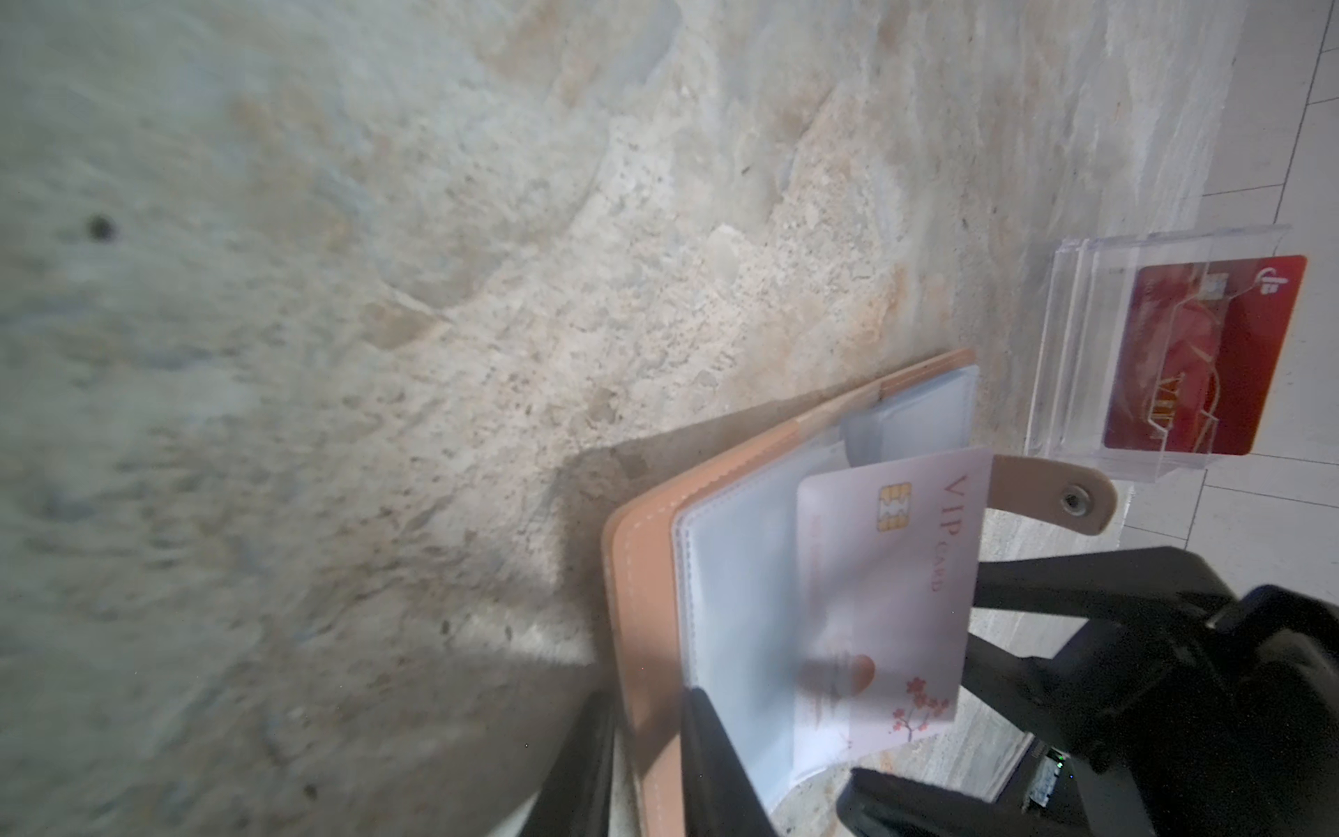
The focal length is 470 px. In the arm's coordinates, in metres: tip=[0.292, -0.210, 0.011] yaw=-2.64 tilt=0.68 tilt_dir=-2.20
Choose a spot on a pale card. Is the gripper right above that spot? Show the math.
Pale card: pixel (891, 593)
Where the gripper would land: (645, 709)
Offset right in the image ≈ 0.066 m
Offset up in the image ≈ 0.010 m
Image right, in the arm's axes = (cos(yaw), sin(yaw)) = (cos(-2.64), sin(-2.64)) = (-0.877, -0.481)
Image up, in the arm's axes = (-sin(yaw), cos(yaw)) = (0.481, -0.877)
Move = offset right × image right + offset up × image up = 0.066 × (-0.877, -0.481) + 0.010 × (0.481, -0.877) = (-0.053, -0.041) m
New position = tip + move = (0.292, -0.210) + (-0.053, -0.041) = (0.239, -0.251) m
Length of the move = √((-0.053)² + (-0.041)²) = 0.067 m
Lined up (within 0.02 m)? 0.067 ≥ 0.02, so no
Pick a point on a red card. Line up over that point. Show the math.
Red card: pixel (1204, 354)
Where the gripper would land: (645, 709)
Offset right in the image ≈ 0.284 m
Offset up in the image ≈ 0.062 m
Image right, in the arm's axes = (cos(yaw), sin(yaw)) = (cos(-2.64), sin(-2.64)) = (-0.877, -0.481)
Image up, in the arm's axes = (-sin(yaw), cos(yaw)) = (0.481, -0.877)
Move = offset right × image right + offset up × image up = 0.284 × (-0.877, -0.481) + 0.062 × (0.481, -0.877) = (-0.219, -0.191) m
New position = tip + move = (0.292, -0.210) + (-0.219, -0.191) = (0.073, -0.401) m
Length of the move = √((-0.219)² + (-0.191)²) = 0.291 m
Lined up before moving (within 0.02 m)? 0.291 ≥ 0.02, so no
